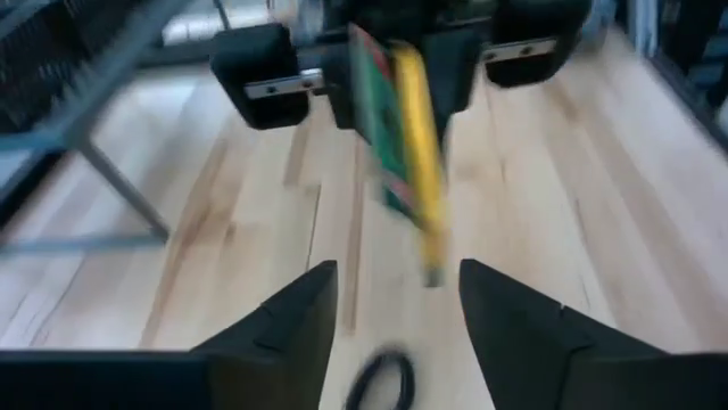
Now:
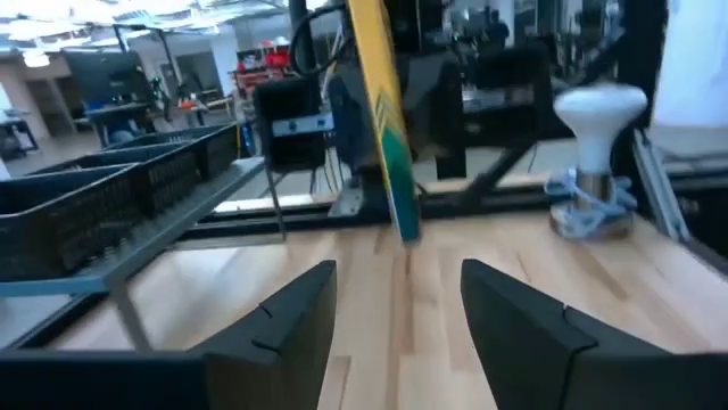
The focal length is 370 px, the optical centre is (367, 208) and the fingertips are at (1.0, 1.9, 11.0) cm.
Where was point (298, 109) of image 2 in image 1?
out of view
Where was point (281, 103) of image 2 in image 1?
out of view
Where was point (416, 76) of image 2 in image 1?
out of view
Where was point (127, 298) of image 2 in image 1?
[94, 147]
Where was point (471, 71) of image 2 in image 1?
out of view
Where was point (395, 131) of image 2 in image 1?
out of view
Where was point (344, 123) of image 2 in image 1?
out of view
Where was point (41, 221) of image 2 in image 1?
out of view
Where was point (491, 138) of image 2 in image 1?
out of view
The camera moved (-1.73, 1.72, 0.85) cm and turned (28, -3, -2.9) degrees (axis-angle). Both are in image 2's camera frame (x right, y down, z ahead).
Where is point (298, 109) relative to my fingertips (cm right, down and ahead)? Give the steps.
Match in image 1: out of view, so can't triangulate
Depth ≈ 24.1 cm
Right of the camera = (x − centre x) × depth / focal length = (298 − 367) × 24.1 / 370 = -4.5 cm
Down from the camera = (y − centre y) × depth / focal length = (109 − 208) × 24.1 / 370 = -6.4 cm
Offset = (right, down, depth) − fingertips = (-4.5, -6.4, 24.1) − (1.0, 1.9, 11.0) = (-5.5, -8.3, 13.1) cm
Between the fingers? no
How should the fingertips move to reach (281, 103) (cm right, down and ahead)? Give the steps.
Match in image 1: out of view, so can't triangulate
Depth ≈ 24.0 cm
Right of the camera = (x − centre x) × depth / focal length = (281 − 367) × 24.0 / 370 = -5.6 cm
Down from the camera = (y − centre y) × depth / focal length = (103 − 208) × 24.0 / 370 = -6.8 cm
Offset = (right, down, depth) − fingertips = (-5.6, -6.8, 24.0) − (1.0, 1.9, 11.0) = (-6.6, -8.7, 13.0) cm
Between the fingers? no
